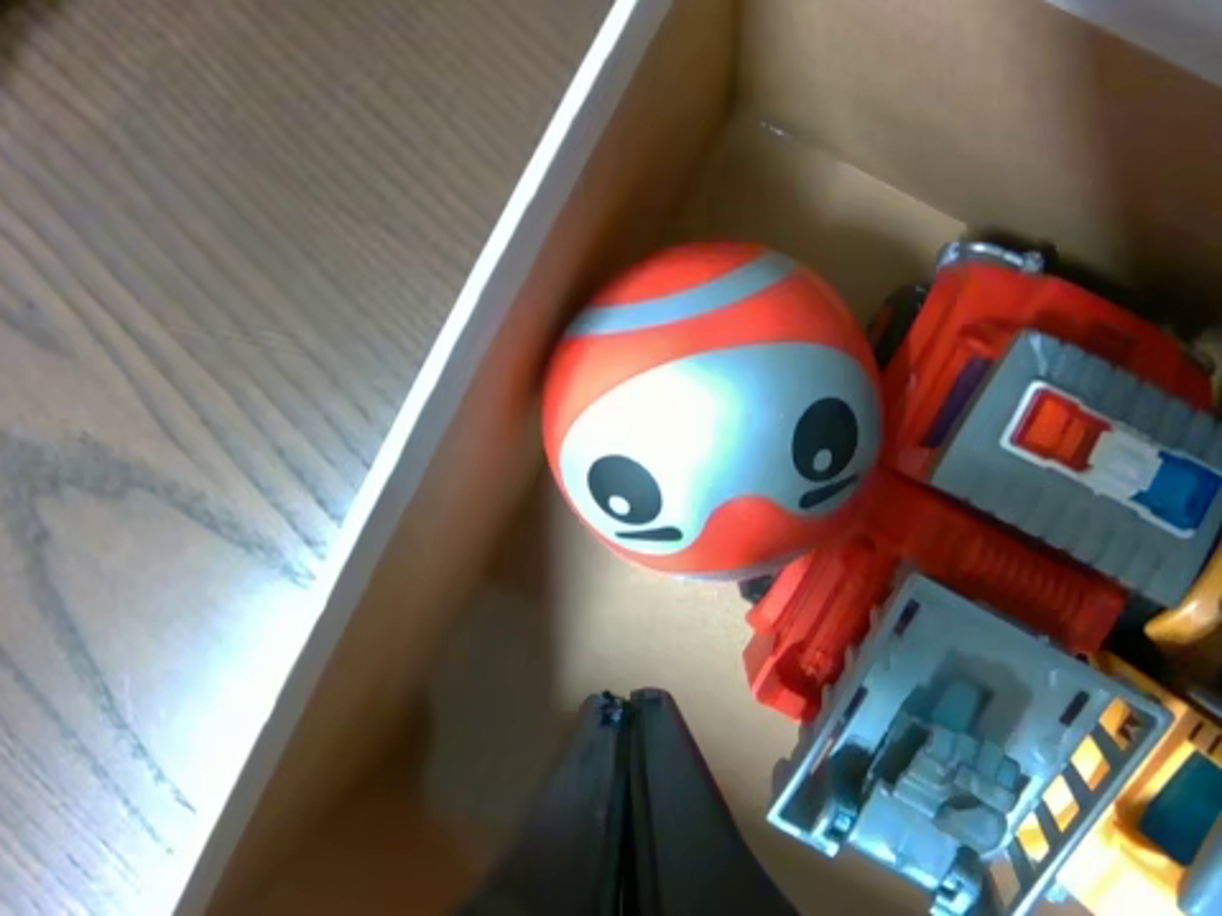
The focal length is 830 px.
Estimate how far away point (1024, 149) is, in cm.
13.5
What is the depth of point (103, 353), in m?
0.213
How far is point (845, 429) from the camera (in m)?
0.121
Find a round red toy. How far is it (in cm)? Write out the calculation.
Pixel: (713, 381)
Opposite edges: (561, 489), (862, 338)
Size in pixels = √((862 - 561)² + (489 - 338)²) = 337 px
True size ≈ 5.1 cm
Depth = focal length · true size / size in pixels = 830 · 5.1 / 337 = 12.6 cm
